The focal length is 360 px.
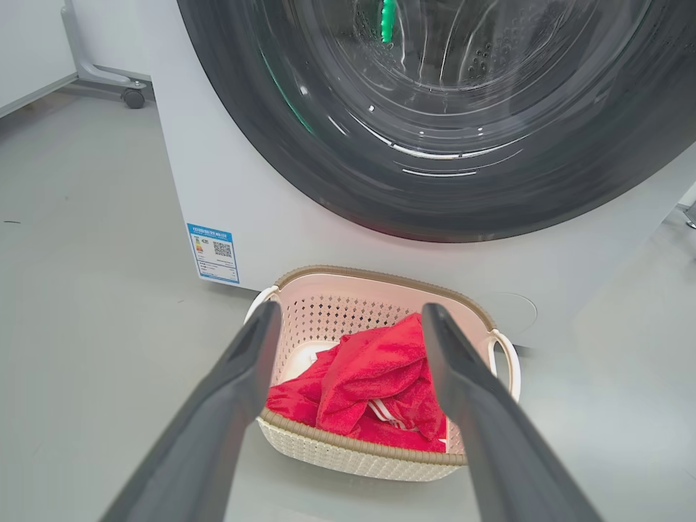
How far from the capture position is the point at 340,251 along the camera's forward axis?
464 mm

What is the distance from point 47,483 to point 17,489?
0.02 metres

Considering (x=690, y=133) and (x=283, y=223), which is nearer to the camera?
(x=690, y=133)

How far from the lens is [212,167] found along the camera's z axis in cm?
41.1

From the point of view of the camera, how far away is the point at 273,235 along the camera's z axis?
0.46 m

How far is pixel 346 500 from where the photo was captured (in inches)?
14.89

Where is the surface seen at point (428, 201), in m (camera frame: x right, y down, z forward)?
(0.083, -0.061, 0.366)

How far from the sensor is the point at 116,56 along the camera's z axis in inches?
38.48

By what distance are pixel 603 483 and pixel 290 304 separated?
515mm

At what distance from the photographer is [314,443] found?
30.1 centimetres

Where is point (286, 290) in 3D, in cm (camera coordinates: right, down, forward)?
(-7.6, 3.6, 43.8)

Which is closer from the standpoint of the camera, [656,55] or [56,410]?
[656,55]

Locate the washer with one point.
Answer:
[241,180]

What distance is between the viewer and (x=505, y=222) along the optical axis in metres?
0.36

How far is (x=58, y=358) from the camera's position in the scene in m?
0.41

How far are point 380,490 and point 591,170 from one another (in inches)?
15.70

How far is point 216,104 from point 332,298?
0.25 m

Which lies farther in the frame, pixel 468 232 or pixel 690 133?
pixel 468 232

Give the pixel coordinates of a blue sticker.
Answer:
(214, 252)
